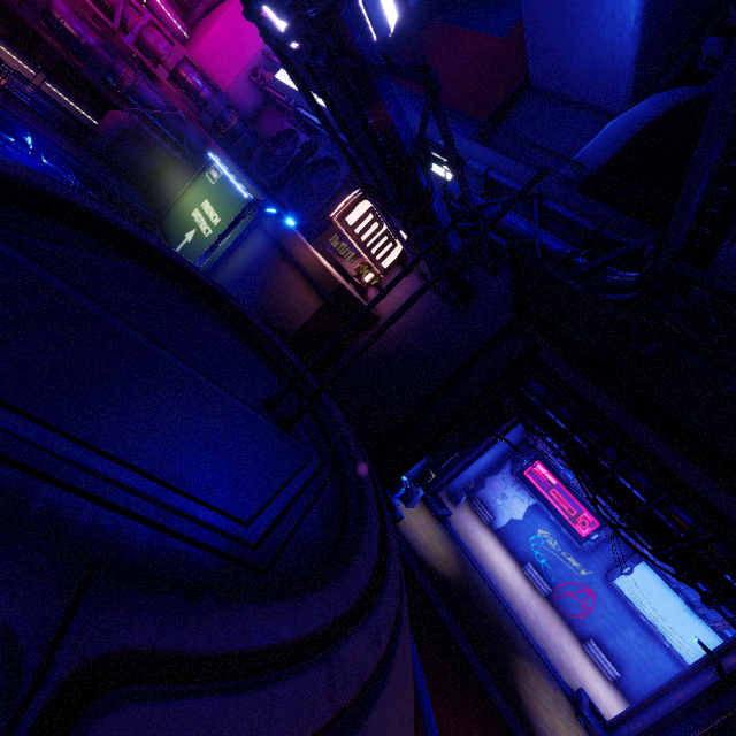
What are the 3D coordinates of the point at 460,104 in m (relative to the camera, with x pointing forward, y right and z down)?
(27.11, 6.82, -19.44)

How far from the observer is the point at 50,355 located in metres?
1.67

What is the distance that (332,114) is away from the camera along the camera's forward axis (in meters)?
8.80

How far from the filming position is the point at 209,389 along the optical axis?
8.25 ft

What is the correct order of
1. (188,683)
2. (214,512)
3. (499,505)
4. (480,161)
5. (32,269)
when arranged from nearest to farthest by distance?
1. (188,683)
2. (214,512)
3. (32,269)
4. (480,161)
5. (499,505)

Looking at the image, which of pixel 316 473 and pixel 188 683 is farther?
pixel 316 473

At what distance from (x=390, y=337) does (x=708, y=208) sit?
37.6 feet

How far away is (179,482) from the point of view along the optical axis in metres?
1.71

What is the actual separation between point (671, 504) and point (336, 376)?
51.9 ft

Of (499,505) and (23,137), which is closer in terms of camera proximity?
(23,137)

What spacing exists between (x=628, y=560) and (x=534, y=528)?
247 inches

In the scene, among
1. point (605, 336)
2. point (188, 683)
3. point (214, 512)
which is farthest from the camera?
point (605, 336)

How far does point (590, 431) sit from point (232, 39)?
3387 centimetres

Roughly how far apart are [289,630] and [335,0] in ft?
28.6

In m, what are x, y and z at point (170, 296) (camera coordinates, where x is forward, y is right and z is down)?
(3.15, -1.69, -0.61)

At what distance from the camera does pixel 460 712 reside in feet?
33.7

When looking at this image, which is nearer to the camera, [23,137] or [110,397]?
[110,397]

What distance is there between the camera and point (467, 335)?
1479 cm

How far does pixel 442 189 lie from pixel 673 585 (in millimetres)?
26852

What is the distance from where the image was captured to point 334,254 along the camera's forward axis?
18.5 metres

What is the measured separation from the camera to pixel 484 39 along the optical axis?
28.0 metres

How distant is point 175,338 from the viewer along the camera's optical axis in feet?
8.75

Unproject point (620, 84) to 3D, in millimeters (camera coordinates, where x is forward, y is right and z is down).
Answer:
(20062, 13762, -15454)
